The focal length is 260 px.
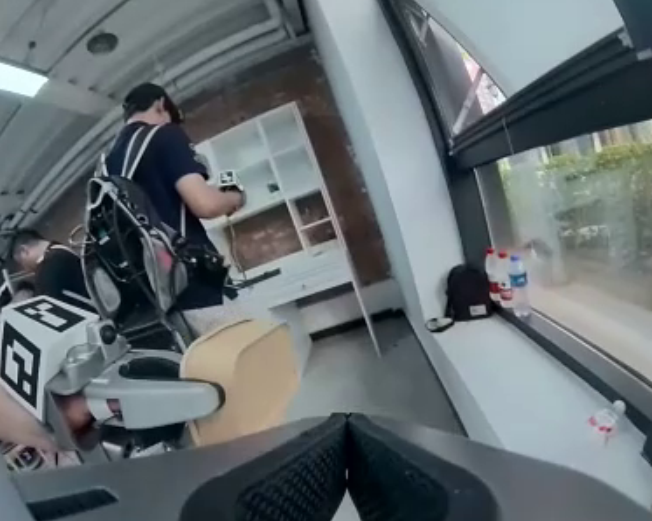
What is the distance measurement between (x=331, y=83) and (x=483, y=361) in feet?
6.494

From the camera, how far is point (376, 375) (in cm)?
149.5

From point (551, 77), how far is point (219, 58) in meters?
2.154

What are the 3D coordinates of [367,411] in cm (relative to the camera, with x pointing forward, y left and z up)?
(122.7, -21.0, -78.3)

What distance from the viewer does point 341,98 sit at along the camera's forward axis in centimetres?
147.0

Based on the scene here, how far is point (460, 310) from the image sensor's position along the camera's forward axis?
98.2 centimetres

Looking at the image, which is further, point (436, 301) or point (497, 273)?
point (436, 301)

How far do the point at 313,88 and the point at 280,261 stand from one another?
142.4cm

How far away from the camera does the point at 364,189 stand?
2048 millimetres

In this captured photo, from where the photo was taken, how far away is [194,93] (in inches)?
78.66

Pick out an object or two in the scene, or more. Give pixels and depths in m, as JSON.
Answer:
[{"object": "container", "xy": [243, 369], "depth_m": 0.220}]

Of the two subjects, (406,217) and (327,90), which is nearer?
(406,217)

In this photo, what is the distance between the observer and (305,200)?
2.011 m

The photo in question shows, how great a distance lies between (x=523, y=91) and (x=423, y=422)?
49.06 inches

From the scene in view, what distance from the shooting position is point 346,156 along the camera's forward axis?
2.006 meters

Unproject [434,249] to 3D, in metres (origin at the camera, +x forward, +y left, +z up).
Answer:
(1.043, -0.450, 0.051)

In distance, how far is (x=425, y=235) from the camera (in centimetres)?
103.7

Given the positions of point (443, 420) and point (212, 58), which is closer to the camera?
point (443, 420)
